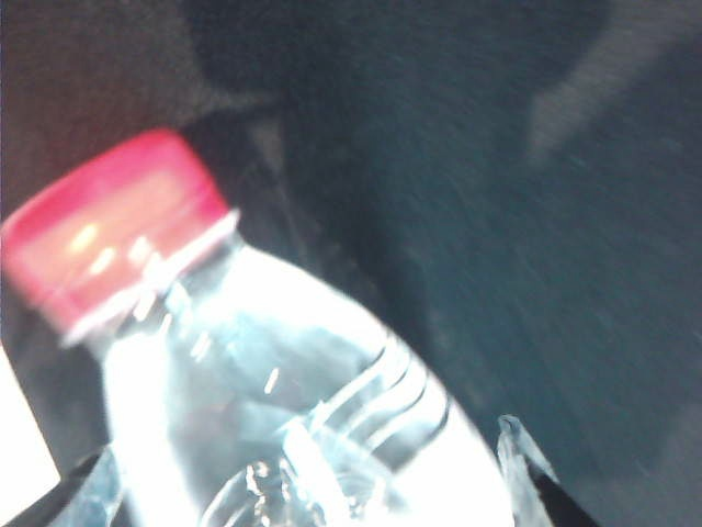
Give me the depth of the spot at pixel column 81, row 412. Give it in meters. 0.138
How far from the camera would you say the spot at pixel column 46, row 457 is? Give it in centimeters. 14.5
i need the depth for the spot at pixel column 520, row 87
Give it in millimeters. 103
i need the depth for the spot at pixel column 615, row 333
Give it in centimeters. 12.3
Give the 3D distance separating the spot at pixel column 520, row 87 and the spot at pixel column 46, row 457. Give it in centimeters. 16.0
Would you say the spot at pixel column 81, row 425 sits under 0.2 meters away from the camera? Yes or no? yes
